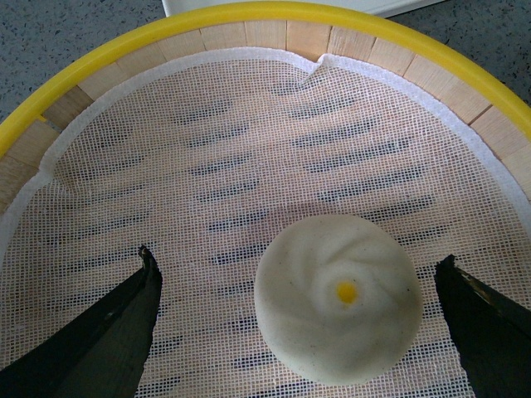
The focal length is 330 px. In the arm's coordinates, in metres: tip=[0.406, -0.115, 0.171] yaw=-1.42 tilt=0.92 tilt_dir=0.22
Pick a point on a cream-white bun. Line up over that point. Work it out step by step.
Cream-white bun: pixel (339, 299)
Where the gripper would land: (294, 274)
Error right in the image ~ 0.013 m
Error up in the image ~ -0.008 m
Image right, in the arm's axes = (cos(yaw), sin(yaw)) = (cos(-1.42), sin(-1.42)) = (0.150, -0.989)
Image up, in the arm's axes = (-sin(yaw), cos(yaw)) = (0.989, 0.150)
Move = error right * image right + error up * image up = 0.013 * (0.150, -0.989) + (-0.008) * (0.989, 0.150) = (-0.006, -0.014) m
New position = tip + move = (0.406, -0.115) + (-0.006, -0.014) = (0.400, -0.129) m
Distance to move = sqrt((-0.006)**2 + (-0.014)**2) = 0.015 m
Lined up before the move (within 0.02 m)? 0.015 < 0.02, so yes
